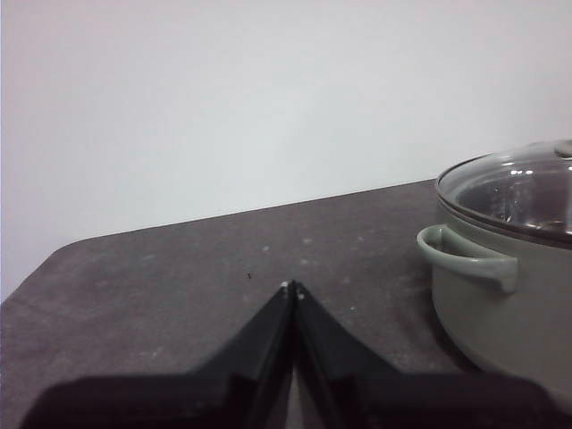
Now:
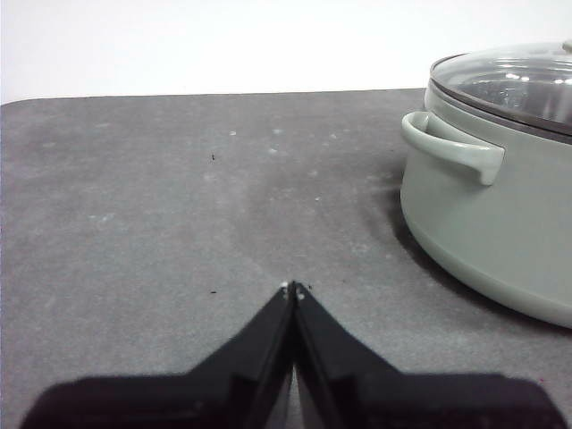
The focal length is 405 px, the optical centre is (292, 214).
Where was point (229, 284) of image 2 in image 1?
hidden
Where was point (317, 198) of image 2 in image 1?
[352, 308]
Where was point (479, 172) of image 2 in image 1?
[499, 282]
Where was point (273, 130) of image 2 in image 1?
[303, 240]
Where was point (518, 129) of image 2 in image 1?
[526, 240]
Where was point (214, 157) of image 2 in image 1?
[250, 276]
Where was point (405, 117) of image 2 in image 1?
[419, 234]
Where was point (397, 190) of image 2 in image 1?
[429, 292]
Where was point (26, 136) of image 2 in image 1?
[81, 277]
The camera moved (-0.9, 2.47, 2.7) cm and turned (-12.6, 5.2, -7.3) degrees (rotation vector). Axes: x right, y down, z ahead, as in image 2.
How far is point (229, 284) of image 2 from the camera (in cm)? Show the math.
In image 1: hidden, so can't triangulate
Depth ≈ 31.1 cm
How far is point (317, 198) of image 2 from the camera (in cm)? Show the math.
In image 1: (352, 308)
Lens distortion: small
Without the rotation = (352, 308) rotated by (12.6, -5.2, 7.3) degrees = (307, 221)
Disparity in y = 221 − 198 = 23 px
Pixels from centre = 221 − 214 = 7 px
Depth = (focal length × move down − pixels from centre × move ahead) / disparity = (405 × 2.47 − 7 × 2.7) / 23 = (1000.35 − 18.9) / 23 = 981.45 / 23 = 42.7 cm
